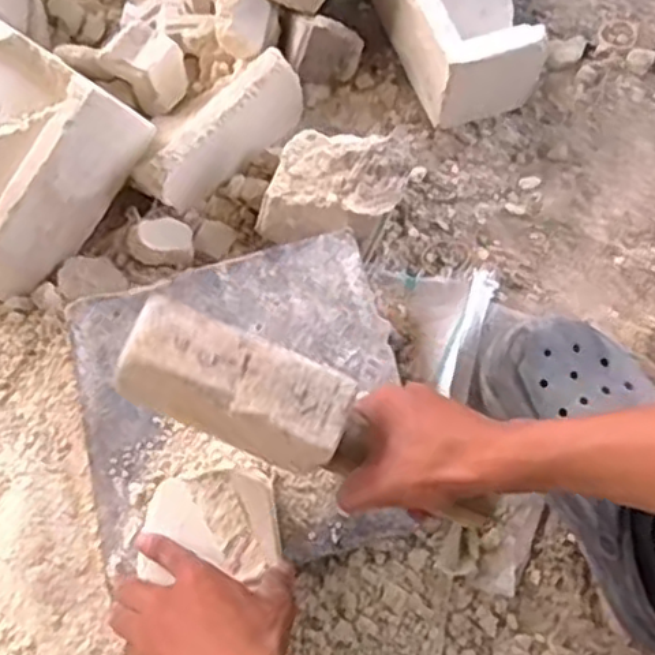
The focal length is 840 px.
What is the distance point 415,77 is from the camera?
2.671 ft

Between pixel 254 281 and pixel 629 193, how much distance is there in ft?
1.186

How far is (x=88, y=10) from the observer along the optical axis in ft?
2.876

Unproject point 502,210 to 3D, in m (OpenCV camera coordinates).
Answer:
(0.163, -0.109, 0.780)

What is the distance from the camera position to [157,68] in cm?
76.8

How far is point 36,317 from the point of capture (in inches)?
27.94

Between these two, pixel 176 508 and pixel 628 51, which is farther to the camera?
pixel 628 51

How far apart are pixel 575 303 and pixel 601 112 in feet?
0.662

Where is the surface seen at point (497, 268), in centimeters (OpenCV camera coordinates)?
(15.2, -5.4, 75.4)

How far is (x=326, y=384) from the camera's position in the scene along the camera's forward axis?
499mm

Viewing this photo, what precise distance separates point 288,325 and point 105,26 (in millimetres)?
428

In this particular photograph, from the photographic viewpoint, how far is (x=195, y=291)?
0.676 metres

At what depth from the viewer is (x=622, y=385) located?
64.0 centimetres

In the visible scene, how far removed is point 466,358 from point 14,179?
39.9 centimetres

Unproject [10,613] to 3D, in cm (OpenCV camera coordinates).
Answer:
(-21.8, 19.6, 57.6)

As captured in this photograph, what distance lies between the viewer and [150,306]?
0.491 meters

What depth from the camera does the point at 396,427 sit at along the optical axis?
0.516 metres

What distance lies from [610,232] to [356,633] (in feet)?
1.362

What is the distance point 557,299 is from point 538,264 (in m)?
0.038
